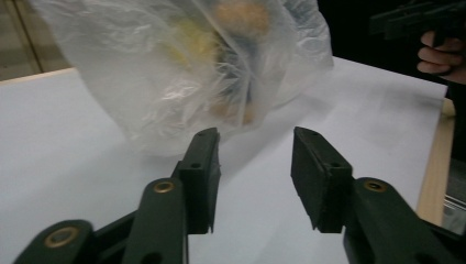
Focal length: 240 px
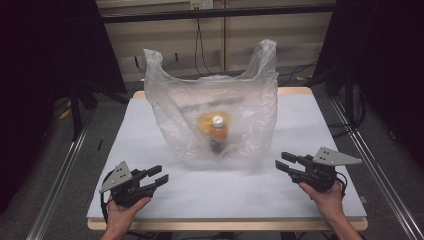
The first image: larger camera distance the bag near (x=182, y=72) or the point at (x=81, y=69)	the bag near (x=182, y=72)
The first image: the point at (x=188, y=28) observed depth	19.1 centimeters
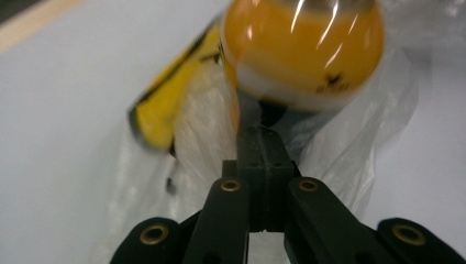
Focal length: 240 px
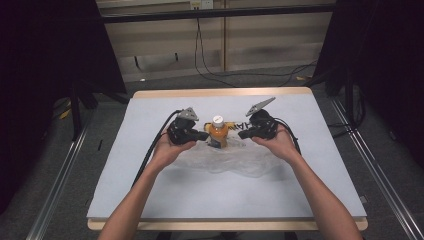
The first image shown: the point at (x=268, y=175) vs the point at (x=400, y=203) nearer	the point at (x=400, y=203)
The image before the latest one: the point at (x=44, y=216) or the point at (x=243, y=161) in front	the point at (x=243, y=161)
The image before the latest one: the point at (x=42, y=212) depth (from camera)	17.1 centimeters
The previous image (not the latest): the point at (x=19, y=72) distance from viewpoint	23.3 centimeters
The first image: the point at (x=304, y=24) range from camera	31.2 centimeters
